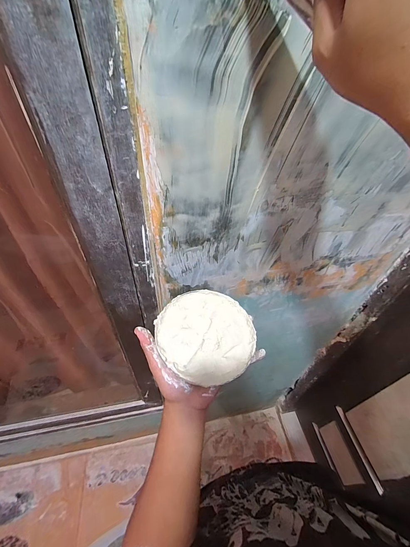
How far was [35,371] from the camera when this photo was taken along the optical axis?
4.714ft

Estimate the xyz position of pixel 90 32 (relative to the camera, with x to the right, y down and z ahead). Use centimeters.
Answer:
(-10.8, -22.8, 23.2)

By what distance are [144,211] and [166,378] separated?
0.245m

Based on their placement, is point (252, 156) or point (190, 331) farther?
point (190, 331)

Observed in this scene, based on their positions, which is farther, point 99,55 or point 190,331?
point 190,331

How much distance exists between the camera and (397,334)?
69.2 cm

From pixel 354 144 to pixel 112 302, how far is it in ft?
1.667

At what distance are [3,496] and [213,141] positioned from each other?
1.659m

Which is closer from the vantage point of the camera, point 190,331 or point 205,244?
point 190,331

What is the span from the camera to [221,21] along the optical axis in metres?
0.241

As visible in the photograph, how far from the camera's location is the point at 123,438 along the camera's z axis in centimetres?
123.8

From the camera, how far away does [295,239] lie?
1.574 ft

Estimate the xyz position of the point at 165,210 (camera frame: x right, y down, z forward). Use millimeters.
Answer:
(-61, -98, 379)

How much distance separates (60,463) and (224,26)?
64.24 inches

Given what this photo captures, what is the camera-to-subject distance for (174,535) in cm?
31.2

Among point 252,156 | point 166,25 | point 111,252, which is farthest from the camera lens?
point 111,252

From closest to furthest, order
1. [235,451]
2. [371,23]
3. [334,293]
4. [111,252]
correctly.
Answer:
[371,23] → [111,252] → [334,293] → [235,451]

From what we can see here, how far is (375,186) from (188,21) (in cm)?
36.7

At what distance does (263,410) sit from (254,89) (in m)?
1.480

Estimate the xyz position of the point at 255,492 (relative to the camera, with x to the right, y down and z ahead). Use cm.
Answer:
(7.9, 34.1, 38.2)

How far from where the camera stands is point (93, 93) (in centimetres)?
27.1

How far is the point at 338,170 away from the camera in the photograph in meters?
0.387

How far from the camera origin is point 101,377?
141.6cm
